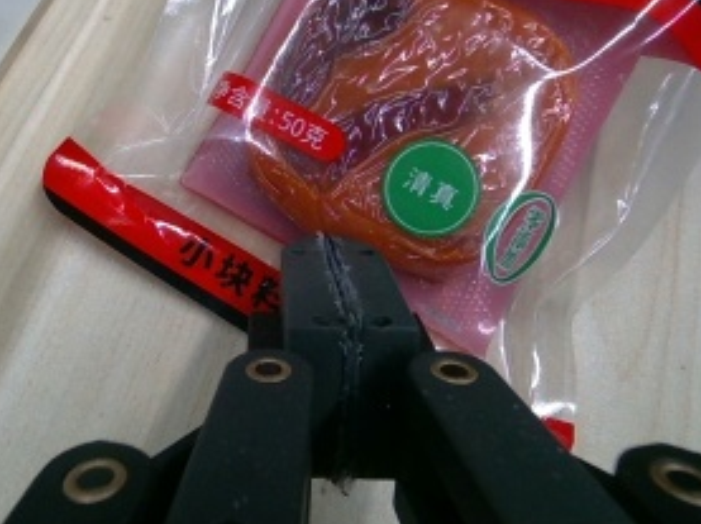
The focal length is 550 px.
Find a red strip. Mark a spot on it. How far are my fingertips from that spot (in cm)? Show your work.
Where the fingertips would meet: pixel (325, 285), depth: about 11.4 cm
Red strip: pixel (254, 102), depth: about 11.8 cm
Ahead = object depth - fingertip depth = 11.8 - 11.4 = 0.4 cm
Right of the fingertips: about -1.5 cm
Down from the fingertips: about -3.9 cm
Straight-line distance = sqrt(ahead^2 + right^2 + down^2) = sqrt(0.4^2 + (-1.5)^2 + (-3.9)^2) = 4.2 cm
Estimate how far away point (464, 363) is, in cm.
7.0
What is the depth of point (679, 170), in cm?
13.8
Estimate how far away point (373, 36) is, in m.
0.118
